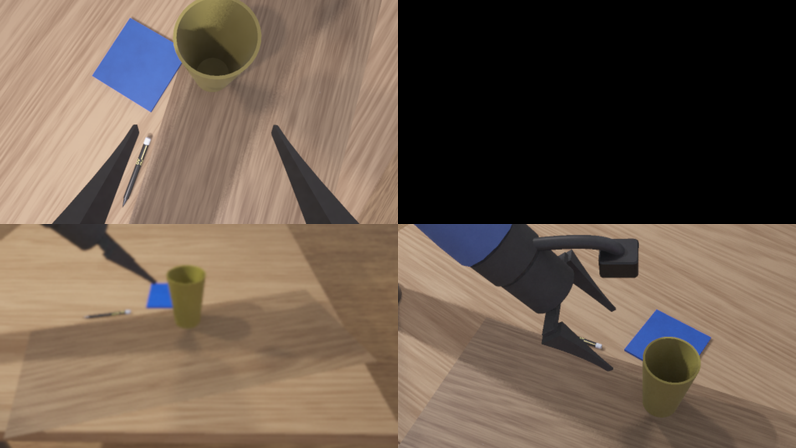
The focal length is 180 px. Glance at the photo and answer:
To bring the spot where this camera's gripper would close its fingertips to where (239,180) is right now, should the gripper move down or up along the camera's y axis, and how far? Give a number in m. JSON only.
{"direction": "down", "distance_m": 0.083}

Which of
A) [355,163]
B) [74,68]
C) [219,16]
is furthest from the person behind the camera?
[74,68]

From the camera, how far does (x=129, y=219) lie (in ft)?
0.828

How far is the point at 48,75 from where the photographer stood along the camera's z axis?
0.906 feet

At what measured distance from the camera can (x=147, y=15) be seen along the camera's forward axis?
0.278 m

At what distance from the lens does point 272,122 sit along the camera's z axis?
0.840 feet

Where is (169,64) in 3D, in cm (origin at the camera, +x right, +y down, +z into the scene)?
(-4.3, -7.0, 26.5)

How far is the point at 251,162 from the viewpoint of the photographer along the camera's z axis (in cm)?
25.2

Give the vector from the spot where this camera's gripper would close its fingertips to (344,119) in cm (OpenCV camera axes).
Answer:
(19.9, -0.1, 12.8)

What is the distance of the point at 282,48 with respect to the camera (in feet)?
0.869

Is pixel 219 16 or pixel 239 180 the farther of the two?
pixel 239 180

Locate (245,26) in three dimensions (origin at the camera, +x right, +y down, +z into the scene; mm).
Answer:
(44, -81, 171)

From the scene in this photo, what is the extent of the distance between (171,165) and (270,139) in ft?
0.471

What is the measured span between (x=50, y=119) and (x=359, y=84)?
0.454 m

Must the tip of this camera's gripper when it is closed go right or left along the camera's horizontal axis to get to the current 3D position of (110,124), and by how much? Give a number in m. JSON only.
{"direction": "left", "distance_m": 0.134}

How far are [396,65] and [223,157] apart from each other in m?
0.279

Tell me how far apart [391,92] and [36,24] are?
0.539 metres

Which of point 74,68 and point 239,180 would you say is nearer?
point 239,180

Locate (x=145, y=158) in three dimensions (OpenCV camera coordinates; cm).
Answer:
(-7.7, 6.7, 25.9)

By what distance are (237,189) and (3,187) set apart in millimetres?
340

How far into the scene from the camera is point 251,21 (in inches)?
6.31

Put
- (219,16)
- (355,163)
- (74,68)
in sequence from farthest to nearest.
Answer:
(74,68)
(355,163)
(219,16)

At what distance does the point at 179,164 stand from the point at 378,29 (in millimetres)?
348

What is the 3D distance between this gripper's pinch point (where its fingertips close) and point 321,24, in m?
0.266

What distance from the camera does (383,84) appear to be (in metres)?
0.255

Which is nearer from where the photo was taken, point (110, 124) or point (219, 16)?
point (219, 16)

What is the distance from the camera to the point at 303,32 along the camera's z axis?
0.266m
